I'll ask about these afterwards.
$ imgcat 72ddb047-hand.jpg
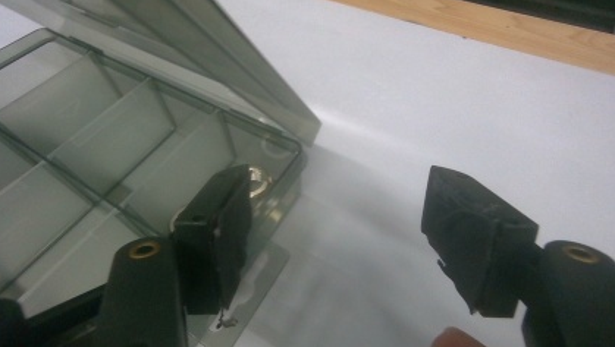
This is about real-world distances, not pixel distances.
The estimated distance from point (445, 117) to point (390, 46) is 8.2 cm.
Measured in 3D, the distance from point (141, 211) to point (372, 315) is 11.2 cm.
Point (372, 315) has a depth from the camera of 14.3 cm.
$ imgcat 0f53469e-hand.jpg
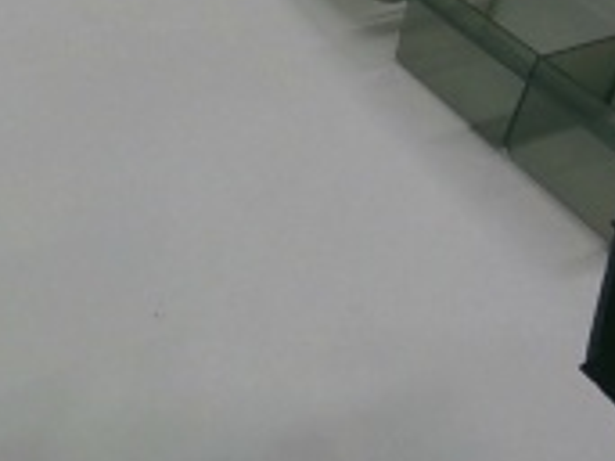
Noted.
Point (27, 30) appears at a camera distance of 30.2 cm.
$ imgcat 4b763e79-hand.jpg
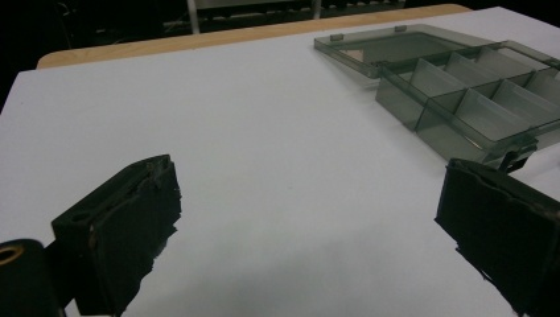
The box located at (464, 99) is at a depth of 26.8 cm.
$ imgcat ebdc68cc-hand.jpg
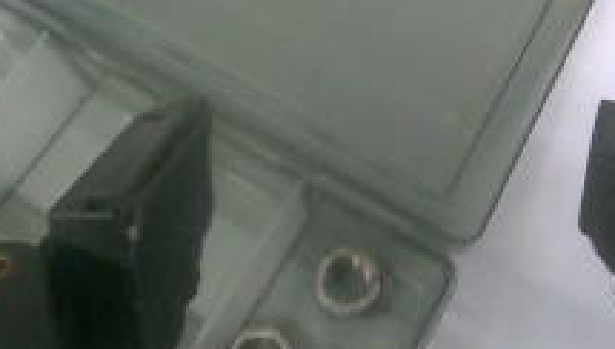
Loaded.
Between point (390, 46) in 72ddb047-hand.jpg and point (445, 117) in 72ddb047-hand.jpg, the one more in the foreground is point (445, 117) in 72ddb047-hand.jpg.
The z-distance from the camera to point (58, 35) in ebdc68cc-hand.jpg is 19.8 cm.
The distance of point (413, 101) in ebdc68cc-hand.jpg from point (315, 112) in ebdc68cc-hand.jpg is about 3.6 cm.
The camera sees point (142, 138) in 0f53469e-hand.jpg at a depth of 26.8 cm.
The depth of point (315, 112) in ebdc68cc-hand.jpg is 22.5 cm.
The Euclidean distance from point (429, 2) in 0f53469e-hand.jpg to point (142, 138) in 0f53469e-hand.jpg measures 11.4 cm.
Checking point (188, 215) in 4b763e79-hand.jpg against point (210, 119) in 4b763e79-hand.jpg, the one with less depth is point (188, 215) in 4b763e79-hand.jpg.
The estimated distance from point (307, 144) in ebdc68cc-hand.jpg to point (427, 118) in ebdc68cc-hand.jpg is 4.4 cm.
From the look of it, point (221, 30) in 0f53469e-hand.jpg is 32.0 cm from the camera.
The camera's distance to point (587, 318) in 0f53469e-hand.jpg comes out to 24.5 cm.
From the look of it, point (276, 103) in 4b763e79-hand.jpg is 30.4 cm from the camera.
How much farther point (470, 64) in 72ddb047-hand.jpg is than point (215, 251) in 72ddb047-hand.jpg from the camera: 16.6 cm.
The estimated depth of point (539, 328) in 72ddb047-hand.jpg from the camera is 5.9 cm.
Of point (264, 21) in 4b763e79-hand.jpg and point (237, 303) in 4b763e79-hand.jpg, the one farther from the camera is point (264, 21) in 4b763e79-hand.jpg.
